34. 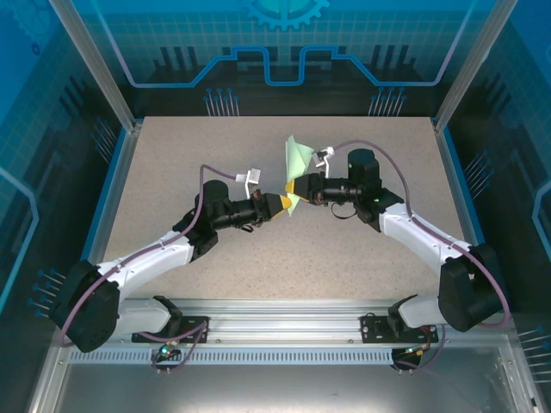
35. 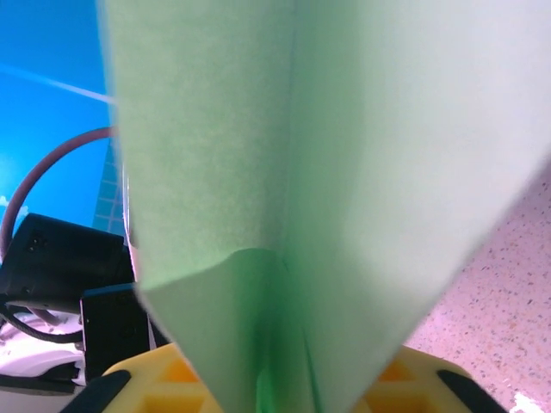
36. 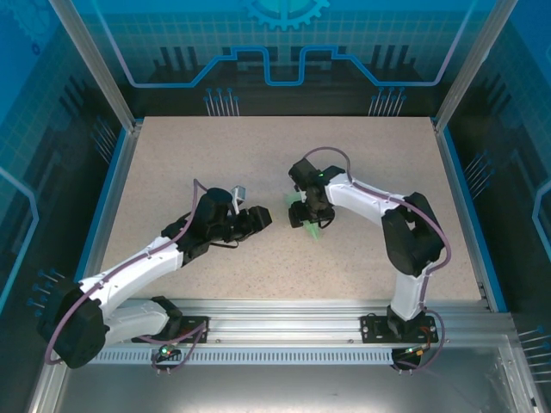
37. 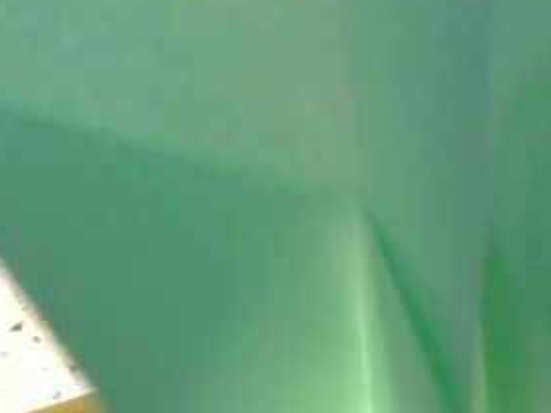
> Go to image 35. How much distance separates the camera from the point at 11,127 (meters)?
0.559 m
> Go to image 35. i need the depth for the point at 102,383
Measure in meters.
0.059 m
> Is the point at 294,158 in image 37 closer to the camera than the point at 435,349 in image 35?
Yep
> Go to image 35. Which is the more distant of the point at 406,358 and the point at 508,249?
The point at 508,249
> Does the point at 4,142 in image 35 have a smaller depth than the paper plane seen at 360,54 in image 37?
Nope
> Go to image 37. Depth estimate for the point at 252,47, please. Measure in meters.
0.125 m
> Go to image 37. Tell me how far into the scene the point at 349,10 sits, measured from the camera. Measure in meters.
0.121 m
